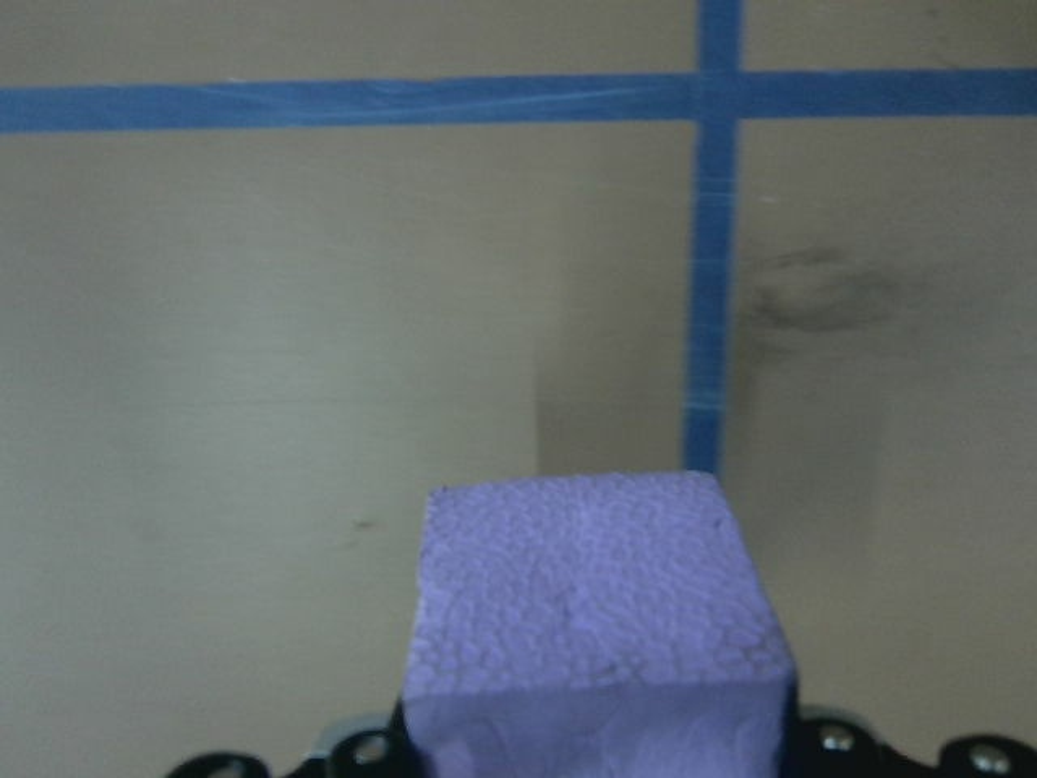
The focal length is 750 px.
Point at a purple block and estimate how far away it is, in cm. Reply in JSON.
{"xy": [593, 624], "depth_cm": 12.3}
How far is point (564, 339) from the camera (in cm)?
19.1
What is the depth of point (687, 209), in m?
0.179
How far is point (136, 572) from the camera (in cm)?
21.8
